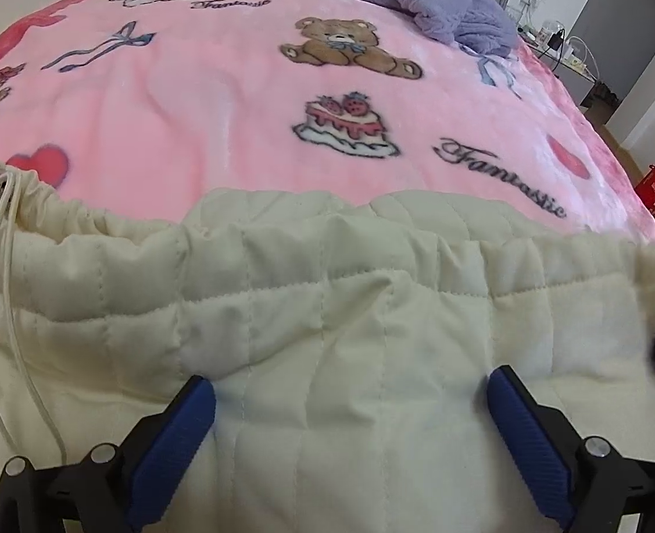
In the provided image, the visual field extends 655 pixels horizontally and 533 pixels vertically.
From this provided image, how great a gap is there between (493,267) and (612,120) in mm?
2714

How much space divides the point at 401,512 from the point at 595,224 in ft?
1.260

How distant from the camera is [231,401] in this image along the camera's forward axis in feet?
0.350

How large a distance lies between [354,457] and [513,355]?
0.070 meters

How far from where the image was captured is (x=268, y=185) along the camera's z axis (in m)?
0.248

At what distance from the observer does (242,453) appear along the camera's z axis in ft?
0.315

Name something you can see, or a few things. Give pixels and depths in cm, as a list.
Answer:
- pink blanket [219,84]: 31.2 cm
- cream quilted garment [334,333]: 11.4 cm
- purple knit garment [446,6]: 50.3 cm

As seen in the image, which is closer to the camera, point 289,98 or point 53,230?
point 53,230

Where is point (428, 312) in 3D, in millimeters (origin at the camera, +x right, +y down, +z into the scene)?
(34, 15, 117)

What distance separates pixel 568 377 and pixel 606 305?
0.041 metres

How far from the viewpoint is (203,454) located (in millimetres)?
98

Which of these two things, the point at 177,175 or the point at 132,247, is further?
the point at 177,175

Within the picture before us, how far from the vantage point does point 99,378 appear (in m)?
0.105

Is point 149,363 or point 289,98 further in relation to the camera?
point 289,98

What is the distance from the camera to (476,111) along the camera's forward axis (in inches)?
15.24

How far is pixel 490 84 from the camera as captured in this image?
0.463 meters

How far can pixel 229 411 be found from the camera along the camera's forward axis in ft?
0.346

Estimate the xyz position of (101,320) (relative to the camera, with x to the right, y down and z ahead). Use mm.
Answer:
(-76, 17, 102)
